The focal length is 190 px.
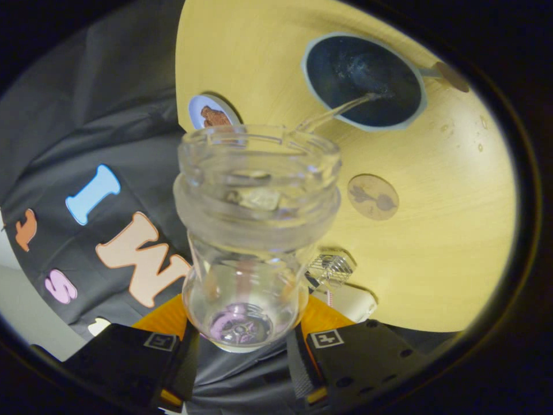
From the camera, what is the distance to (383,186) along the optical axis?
0.24 meters

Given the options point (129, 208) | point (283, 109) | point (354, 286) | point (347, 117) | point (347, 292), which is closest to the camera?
point (347, 117)

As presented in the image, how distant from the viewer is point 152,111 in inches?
24.52

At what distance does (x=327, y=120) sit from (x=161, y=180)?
66.9 cm

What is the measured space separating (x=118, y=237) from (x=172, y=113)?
66.5 centimetres

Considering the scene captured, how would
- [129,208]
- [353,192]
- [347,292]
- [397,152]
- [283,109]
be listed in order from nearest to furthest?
[397,152], [283,109], [353,192], [347,292], [129,208]

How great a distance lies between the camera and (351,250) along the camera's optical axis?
413 mm

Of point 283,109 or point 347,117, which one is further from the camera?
point 283,109

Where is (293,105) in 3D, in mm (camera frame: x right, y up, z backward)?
(32, 170, -240)

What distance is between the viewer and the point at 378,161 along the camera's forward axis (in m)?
0.22

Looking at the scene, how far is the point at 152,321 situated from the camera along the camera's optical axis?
0.07 meters

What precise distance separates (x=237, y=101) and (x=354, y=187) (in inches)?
10.83

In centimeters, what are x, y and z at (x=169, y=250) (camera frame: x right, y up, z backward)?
(-40.7, -18.9, -62.2)

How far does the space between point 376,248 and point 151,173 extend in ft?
2.63

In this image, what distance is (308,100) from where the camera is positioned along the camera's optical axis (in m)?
0.21

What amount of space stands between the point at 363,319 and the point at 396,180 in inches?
16.16

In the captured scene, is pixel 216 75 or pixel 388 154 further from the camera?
pixel 216 75

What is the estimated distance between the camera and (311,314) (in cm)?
9.9

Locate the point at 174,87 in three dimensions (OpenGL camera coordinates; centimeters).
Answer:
(-46.1, 69.7, -64.3)

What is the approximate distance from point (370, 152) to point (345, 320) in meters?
0.22

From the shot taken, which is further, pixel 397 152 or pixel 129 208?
pixel 129 208

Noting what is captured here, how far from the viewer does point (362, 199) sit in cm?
29.2

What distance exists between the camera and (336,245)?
445 millimetres
